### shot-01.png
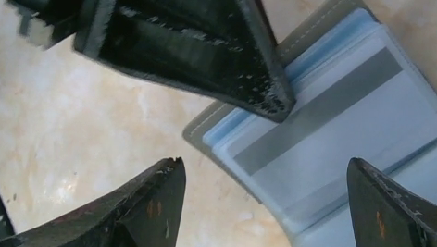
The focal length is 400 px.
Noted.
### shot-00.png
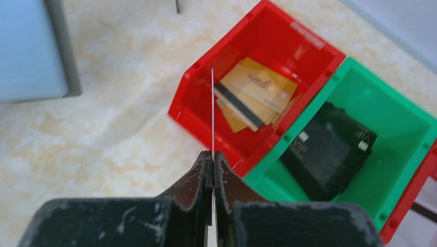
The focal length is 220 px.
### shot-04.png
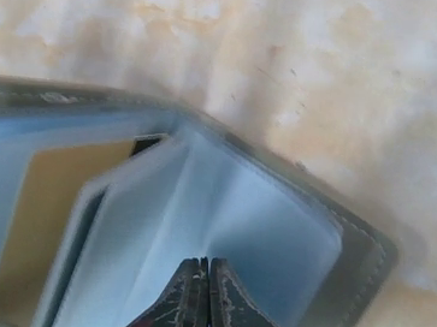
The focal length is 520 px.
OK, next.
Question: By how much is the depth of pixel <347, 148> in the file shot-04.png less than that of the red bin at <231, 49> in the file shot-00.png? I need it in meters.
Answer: 0.134 m

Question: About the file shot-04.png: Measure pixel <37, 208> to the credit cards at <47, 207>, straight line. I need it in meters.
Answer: 0.003 m

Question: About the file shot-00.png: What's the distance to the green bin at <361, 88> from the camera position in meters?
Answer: 0.255 m

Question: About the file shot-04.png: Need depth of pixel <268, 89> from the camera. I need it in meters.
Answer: 0.145 m

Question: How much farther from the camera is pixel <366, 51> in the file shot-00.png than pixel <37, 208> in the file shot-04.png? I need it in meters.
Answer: 0.228 m

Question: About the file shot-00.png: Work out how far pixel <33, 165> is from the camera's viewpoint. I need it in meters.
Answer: 0.285 m

